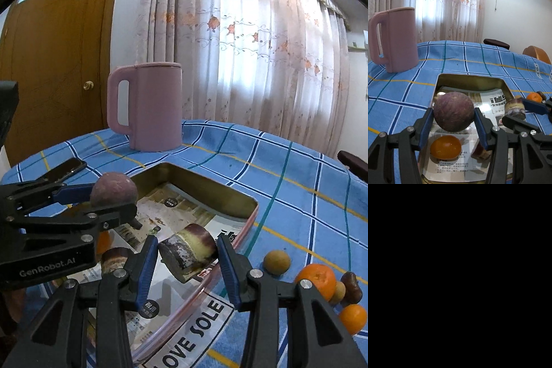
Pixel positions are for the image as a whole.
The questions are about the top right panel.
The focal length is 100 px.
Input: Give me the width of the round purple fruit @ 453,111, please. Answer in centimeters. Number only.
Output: 5
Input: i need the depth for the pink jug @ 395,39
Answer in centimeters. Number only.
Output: 24
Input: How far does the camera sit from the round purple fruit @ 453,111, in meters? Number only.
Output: 0.10
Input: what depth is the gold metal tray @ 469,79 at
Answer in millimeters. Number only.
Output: 217
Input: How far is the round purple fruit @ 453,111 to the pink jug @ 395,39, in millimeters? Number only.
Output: 278
